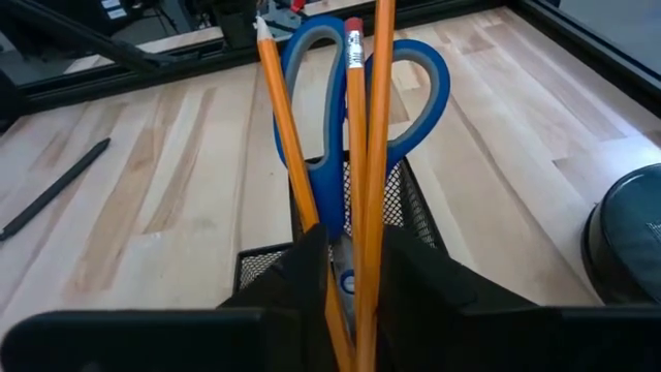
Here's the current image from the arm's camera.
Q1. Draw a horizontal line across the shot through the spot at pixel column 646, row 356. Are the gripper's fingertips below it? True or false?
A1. False

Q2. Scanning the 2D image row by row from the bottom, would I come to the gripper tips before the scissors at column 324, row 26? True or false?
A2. True

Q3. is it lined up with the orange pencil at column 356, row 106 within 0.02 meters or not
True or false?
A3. False

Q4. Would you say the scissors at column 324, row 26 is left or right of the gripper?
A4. Left

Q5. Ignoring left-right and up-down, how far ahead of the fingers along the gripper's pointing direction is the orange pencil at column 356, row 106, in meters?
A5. 0.030 meters

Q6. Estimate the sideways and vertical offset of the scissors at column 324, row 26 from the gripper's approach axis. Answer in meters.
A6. Left: 0.012 meters, up: 0.068 meters

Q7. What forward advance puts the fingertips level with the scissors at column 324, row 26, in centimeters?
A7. 5.8 centimeters

